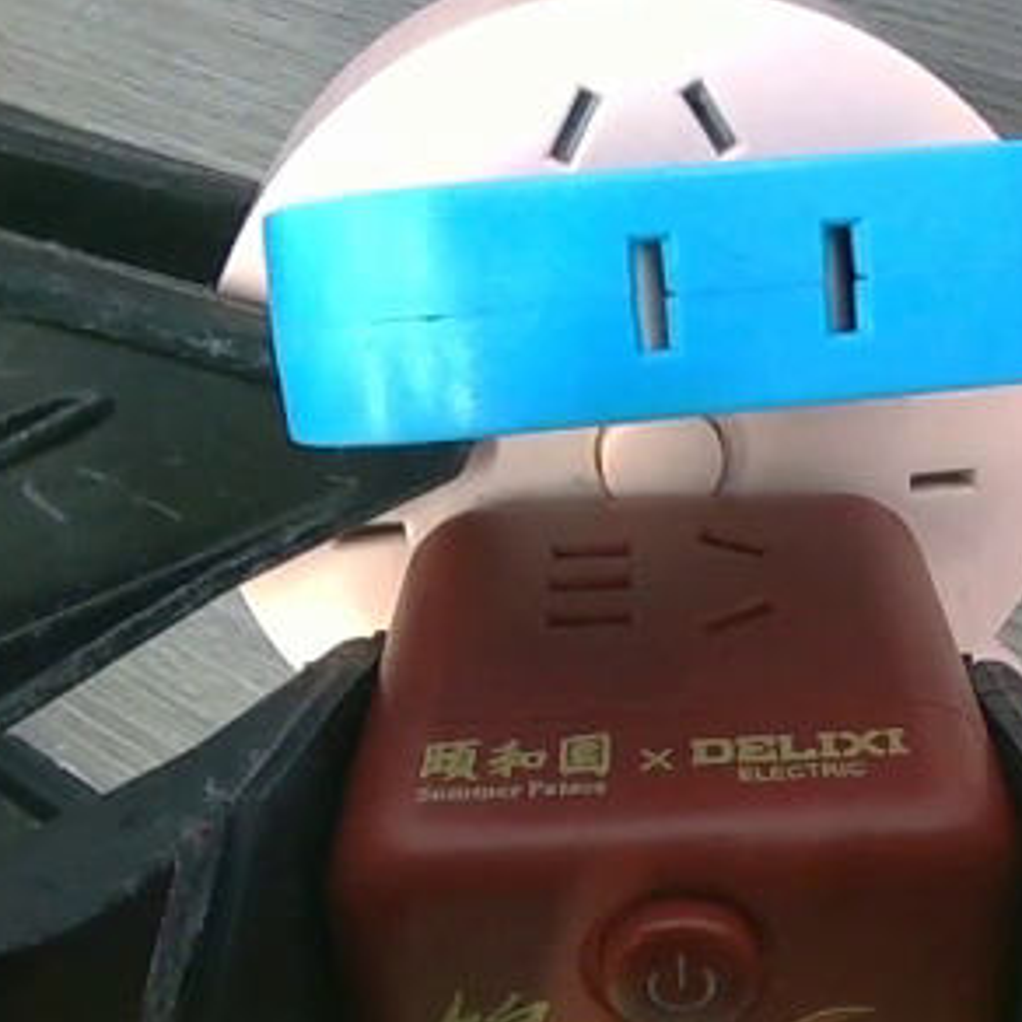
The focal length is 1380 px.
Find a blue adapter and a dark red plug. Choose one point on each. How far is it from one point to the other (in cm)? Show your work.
Blue adapter: pixel (708, 288), depth ~ 10.9 cm
Dark red plug: pixel (680, 876), depth ~ 10.4 cm
Gap in the image plane ~ 4.5 cm
Depth gap = 10.9 - 10.4 = 0.5 cm
Straight-line distance = sqrt(gap in the image plane**2 + depth gap**2) = sqrt(4.5**2 + 0.5**2) = 4.5 cm
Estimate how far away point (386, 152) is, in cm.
13.5
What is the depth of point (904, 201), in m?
0.11
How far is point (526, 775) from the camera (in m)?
0.11
